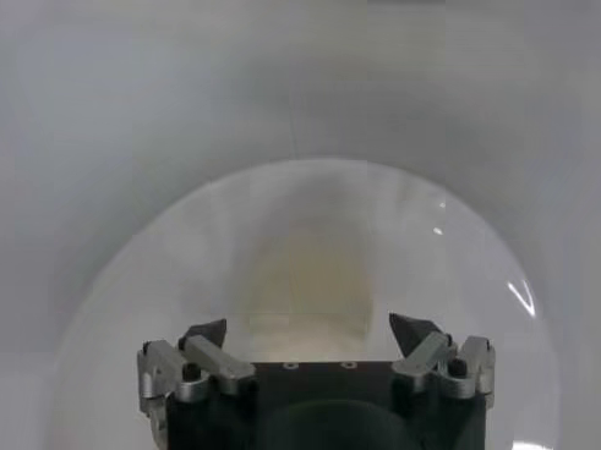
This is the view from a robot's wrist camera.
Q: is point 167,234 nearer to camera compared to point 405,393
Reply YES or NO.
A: NO
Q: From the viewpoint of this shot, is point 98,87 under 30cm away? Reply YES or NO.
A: YES
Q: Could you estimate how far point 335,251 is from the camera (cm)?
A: Roughly 25.1cm
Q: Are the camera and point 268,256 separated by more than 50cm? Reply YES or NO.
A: NO
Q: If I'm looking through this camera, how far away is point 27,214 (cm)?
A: Roughly 21.9cm
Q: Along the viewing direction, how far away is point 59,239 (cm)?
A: Roughly 22.3cm
